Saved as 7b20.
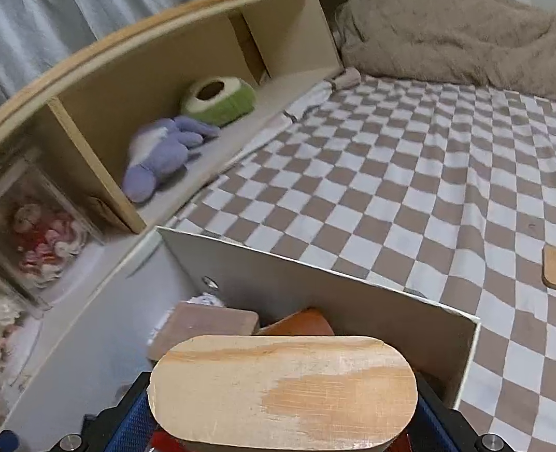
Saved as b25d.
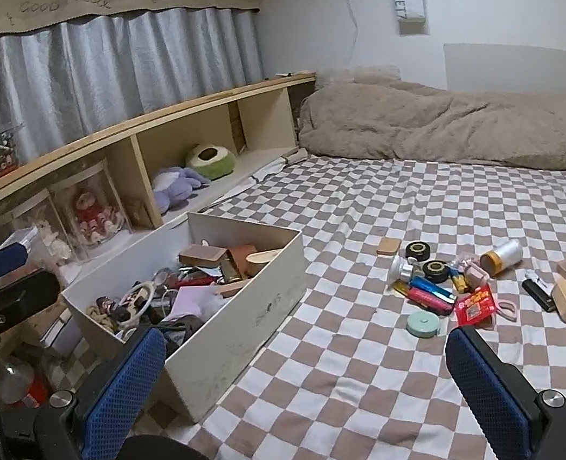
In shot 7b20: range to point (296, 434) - 7.4 centimetres
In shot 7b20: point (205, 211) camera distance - 47.3 centimetres
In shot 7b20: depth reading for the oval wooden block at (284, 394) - 8.3 centimetres
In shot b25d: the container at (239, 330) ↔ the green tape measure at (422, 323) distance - 25.1 centimetres
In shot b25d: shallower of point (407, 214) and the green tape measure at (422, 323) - The green tape measure at (422, 323)
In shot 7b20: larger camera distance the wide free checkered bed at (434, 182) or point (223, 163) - Point (223, 163)
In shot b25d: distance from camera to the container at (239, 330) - 40.3 centimetres
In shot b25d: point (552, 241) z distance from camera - 51.5 centimetres
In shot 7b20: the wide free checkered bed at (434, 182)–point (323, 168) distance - 16.6 centimetres
